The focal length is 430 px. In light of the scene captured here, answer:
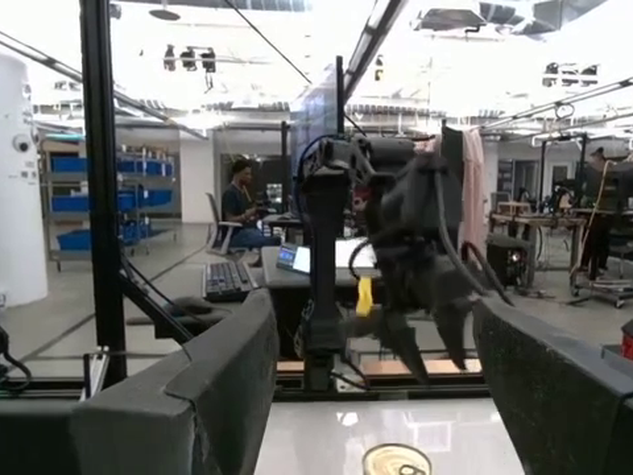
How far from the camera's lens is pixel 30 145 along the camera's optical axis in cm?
369.6

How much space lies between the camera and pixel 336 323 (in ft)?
2.459

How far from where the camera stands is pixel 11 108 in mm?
3583

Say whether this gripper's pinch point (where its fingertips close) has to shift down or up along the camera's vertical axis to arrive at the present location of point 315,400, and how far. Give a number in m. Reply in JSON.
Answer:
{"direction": "down", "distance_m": 0.271}

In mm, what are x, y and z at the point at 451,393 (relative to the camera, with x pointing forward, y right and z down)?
(764, 247, 285)

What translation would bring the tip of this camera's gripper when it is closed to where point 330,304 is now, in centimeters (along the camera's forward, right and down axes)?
(63.6, 0.8, 9.7)

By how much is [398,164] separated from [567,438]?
0.423 metres

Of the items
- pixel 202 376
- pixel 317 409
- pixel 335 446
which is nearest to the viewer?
pixel 202 376

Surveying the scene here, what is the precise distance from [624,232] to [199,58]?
4329 mm

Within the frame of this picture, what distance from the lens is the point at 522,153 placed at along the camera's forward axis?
476.3 centimetres

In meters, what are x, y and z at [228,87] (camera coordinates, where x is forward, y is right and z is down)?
(4.594, -0.923, -1.587)

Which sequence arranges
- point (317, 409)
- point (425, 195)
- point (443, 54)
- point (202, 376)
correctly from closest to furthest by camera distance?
point (202, 376)
point (425, 195)
point (317, 409)
point (443, 54)

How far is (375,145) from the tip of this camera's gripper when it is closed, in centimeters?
38.9

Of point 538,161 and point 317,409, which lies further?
point 538,161

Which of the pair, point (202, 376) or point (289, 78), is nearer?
point (202, 376)

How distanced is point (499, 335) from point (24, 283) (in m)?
4.478

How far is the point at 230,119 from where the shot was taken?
15.650 ft

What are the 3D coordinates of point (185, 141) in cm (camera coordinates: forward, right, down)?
(492.4, -147.6, -108.0)

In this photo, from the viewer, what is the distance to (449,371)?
831 mm

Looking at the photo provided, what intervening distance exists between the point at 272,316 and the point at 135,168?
506.3cm

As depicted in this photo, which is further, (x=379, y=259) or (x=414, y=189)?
(x=379, y=259)

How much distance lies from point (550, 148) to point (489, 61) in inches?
49.95

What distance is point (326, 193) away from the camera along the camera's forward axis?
2.334 feet

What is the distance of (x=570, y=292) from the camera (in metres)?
4.037

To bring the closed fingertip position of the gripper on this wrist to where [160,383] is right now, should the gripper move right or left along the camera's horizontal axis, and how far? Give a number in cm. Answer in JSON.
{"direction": "left", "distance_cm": 4.0}

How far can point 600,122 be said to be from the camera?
14.788 ft

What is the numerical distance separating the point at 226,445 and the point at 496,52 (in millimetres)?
4913
